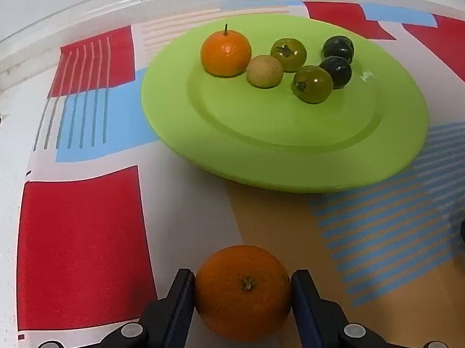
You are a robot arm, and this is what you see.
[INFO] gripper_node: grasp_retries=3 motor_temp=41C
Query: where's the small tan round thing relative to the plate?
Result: It's on the plate, next to the small orange fruit.
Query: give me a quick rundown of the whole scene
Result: A black gripper is holding an orange fruit at the bottom of the view. Beyond it, a lime-green plate holds a small orange fruit and several small round items in green, tan and black. Everything is over a patterned cloth with red, blue, tan and white patches.
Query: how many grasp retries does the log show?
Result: 3 retries
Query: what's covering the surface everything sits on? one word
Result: Tablecloth
Query: Estimate the large orange at (244, 301)'s real width, not how big it looks in the image. Roughly is fine. Say it as you would aloud.
Result: Four centimetres
Query: In this image, which is closer: the lime-green plate at (284, 167) or the large orange at (244, 301)?
Result: The large orange
